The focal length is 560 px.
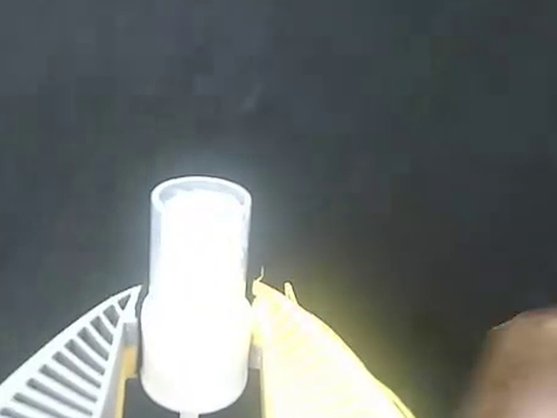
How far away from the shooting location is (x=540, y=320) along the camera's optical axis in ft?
0.946

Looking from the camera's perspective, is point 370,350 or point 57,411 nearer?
point 57,411

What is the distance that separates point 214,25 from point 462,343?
8.63 inches

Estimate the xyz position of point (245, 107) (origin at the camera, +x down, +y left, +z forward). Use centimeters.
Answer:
(-5.6, 1.9, 31.1)

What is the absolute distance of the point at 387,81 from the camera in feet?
1.054

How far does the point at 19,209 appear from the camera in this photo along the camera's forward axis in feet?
0.948

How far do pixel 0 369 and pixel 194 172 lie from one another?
0.466 ft

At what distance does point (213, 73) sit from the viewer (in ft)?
1.036

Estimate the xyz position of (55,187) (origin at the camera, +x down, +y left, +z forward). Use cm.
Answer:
(-1.2, 12.0, 29.3)

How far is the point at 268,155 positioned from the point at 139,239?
0.083 metres

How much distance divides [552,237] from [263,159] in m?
0.156

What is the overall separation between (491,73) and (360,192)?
0.332 ft

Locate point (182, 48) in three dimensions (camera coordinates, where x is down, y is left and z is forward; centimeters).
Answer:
(-9.2, 5.5, 31.8)

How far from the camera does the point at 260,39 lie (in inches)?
12.73

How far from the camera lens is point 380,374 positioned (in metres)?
0.286

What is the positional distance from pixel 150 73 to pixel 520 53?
0.208 metres

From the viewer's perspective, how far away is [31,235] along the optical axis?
0.939 feet

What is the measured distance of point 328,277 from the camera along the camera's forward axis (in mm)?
294

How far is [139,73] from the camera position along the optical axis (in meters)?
0.312

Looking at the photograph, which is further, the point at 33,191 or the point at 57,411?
the point at 33,191
